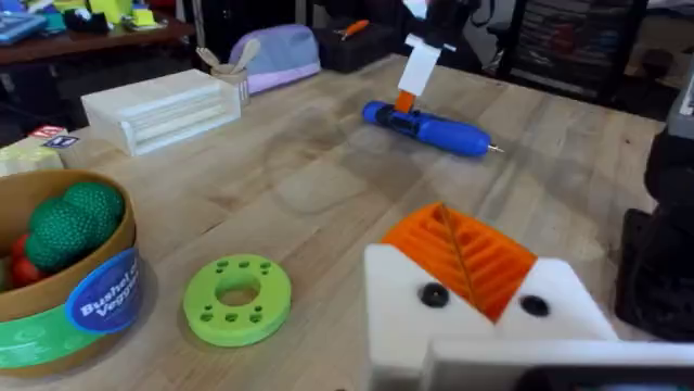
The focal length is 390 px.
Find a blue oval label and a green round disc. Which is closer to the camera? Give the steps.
Blue oval label: at (102, 305), depth ≈ 27.1 cm
Green round disc: at (228, 325), depth ≈ 30.7 cm
Comparison: 27.1 < 30.7
Answer: blue oval label
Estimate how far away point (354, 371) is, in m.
0.306
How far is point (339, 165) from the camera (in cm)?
55.1
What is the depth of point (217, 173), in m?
0.514
